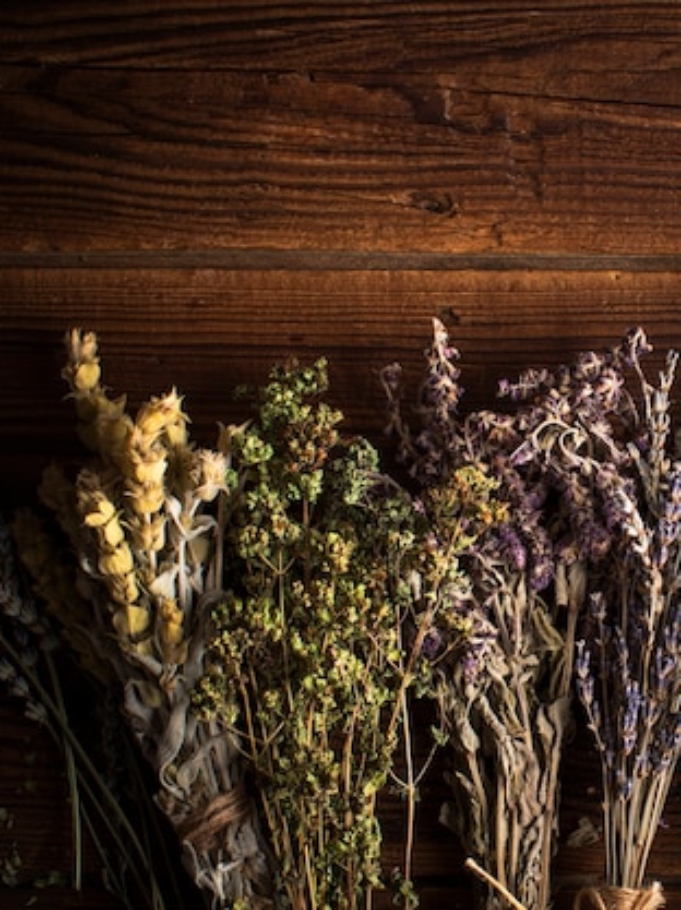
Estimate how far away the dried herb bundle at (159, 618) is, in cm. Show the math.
Endpoints: (163, 393), (217, 908)
Physical span ≈ 21.3 cm
Apparent span = √((217 − 163)² + (908 − 393)²) = 518 px
Focal length ≈ 1920 px
Distance = focal length × physical span ÷ apparent span = 1920 × 21.3 ÷ 518 = 78.9 cm
